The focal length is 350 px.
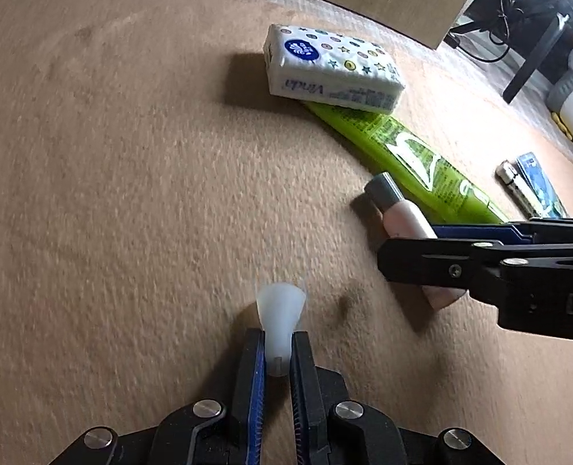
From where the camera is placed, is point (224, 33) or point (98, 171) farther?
point (224, 33)

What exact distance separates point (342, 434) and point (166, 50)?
20.8 centimetres

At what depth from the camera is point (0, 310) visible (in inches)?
3.78

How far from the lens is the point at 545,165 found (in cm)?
31.8

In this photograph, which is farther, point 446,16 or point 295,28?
point 446,16

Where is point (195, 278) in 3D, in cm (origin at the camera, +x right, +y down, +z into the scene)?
(-3.5, 1.8, 13.1)

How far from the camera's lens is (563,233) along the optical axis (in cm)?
13.0

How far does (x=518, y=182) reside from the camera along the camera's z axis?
24.6cm

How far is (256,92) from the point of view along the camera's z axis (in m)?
0.189

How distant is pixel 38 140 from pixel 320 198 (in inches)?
5.46

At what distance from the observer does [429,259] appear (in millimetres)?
125

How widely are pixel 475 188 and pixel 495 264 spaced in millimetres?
107

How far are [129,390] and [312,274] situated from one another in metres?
0.087

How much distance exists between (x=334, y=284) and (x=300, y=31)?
0.145 meters

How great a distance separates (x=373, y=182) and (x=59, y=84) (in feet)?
0.566

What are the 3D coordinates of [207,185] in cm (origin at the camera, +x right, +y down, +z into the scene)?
(-3.4, -2.1, 15.1)

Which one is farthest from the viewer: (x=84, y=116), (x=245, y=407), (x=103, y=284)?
(x=84, y=116)

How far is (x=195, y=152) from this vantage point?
6.17 inches

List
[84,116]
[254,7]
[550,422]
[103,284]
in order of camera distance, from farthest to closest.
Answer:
1. [254,7]
2. [550,422]
3. [84,116]
4. [103,284]

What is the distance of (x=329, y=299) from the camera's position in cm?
14.8

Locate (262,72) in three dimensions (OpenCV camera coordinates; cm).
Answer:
(-1.4, -9.8, 20.0)

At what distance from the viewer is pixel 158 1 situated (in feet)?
0.670

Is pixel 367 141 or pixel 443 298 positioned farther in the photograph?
pixel 367 141
